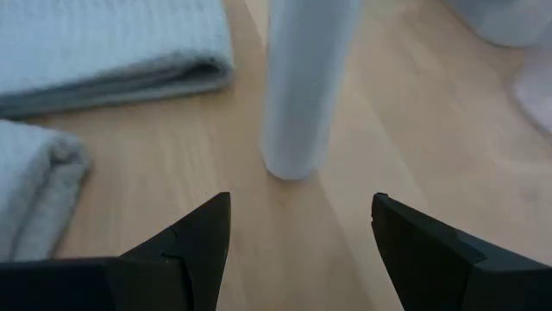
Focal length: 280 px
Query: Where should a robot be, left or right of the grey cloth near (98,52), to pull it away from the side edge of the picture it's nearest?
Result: Right
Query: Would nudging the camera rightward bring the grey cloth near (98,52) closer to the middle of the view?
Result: No
